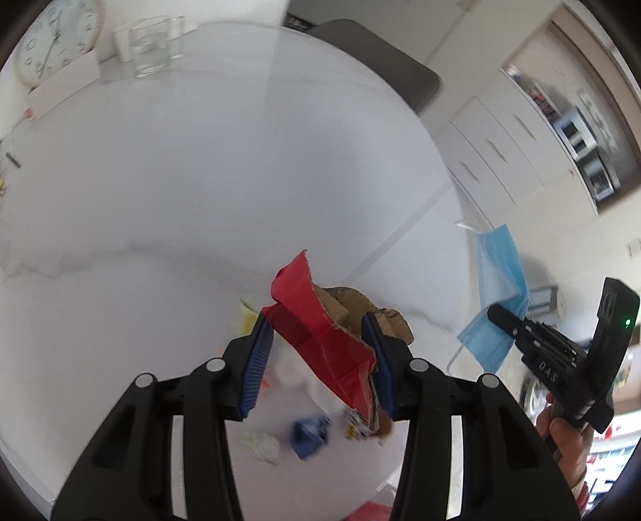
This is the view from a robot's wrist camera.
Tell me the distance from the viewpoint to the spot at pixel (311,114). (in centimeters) 35.3
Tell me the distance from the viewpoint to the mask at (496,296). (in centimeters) 19.3
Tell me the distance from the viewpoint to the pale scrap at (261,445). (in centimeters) 17.7
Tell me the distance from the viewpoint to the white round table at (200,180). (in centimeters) 26.3
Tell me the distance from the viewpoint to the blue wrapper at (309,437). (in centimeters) 19.7
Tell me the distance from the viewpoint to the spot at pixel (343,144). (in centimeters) 35.0
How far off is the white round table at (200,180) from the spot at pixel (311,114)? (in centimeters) 21.6
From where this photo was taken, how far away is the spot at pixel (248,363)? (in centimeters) 7.8
